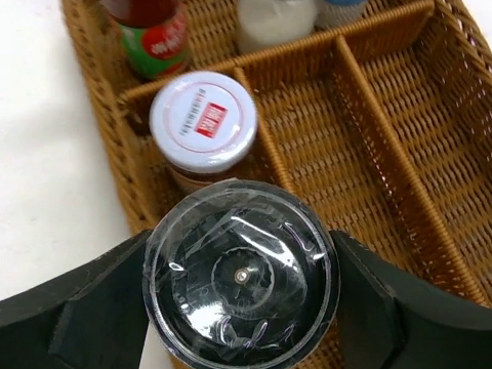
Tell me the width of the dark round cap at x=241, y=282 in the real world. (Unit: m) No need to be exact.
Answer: 0.06 metres
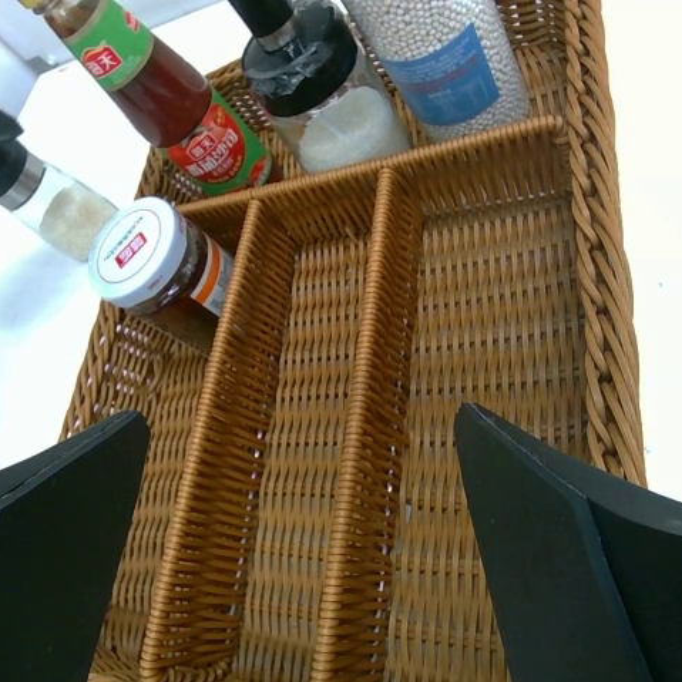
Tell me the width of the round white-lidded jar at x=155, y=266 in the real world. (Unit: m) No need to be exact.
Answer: 0.08 metres
